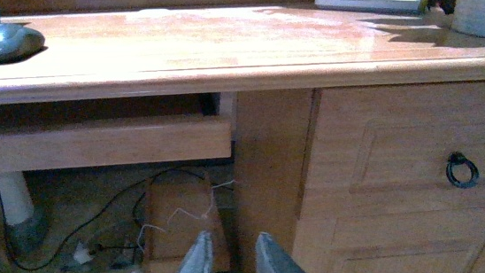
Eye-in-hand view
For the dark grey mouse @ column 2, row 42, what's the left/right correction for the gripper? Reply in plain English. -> The left/right gap between the gripper fingers and the dark grey mouse @ column 2, row 42 measures 23.2 centimeters to the left.
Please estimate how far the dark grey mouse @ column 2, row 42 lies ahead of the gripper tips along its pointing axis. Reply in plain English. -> In the pointing direction, the distance still to close between the jaws and the dark grey mouse @ column 2, row 42 is 33.0 centimeters.
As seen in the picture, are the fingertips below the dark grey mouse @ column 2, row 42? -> Yes.
